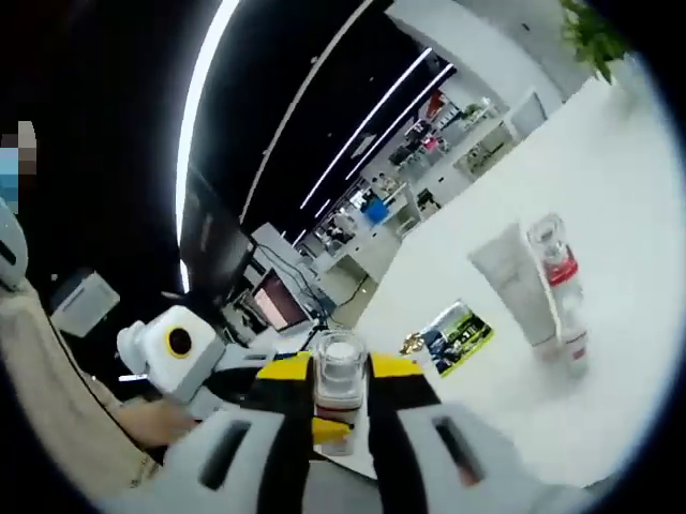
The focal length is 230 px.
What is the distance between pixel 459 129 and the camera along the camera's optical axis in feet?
12.058

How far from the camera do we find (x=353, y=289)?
13.516ft

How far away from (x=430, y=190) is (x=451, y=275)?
199.6 cm

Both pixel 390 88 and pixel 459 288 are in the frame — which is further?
pixel 390 88

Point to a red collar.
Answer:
(561, 270)

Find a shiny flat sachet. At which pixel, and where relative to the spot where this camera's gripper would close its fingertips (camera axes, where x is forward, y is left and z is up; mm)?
(455,333), offset (243, -204, -93)

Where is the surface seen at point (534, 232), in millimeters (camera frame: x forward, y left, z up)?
(148, -175, 20)

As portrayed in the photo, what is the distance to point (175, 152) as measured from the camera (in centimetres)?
159.6

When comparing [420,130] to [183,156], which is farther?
[420,130]

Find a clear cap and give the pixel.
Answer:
(338, 365)

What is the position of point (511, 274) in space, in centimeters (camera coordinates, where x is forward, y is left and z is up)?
(16.7, -16.1, -1.8)

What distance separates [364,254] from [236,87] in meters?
2.707

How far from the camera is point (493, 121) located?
179.5cm

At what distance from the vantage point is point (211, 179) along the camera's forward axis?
8.609 feet

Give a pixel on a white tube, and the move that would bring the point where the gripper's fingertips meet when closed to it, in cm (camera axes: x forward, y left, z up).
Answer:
[515,287], offset (4.2, -15.7, 2.4)

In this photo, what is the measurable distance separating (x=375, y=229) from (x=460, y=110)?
3.953 meters

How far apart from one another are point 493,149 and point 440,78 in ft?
7.348

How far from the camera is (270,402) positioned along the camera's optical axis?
0.062m

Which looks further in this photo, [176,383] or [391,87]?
[391,87]

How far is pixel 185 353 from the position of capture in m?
0.135

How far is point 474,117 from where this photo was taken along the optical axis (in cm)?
342.9
